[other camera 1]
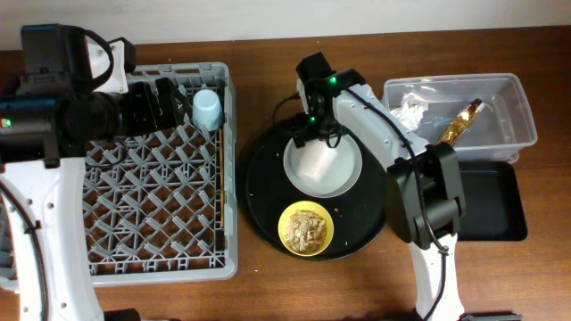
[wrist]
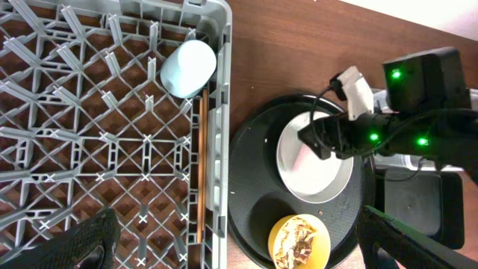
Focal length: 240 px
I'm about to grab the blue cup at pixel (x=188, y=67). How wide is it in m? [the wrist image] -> I'd estimate 0.064 metres.
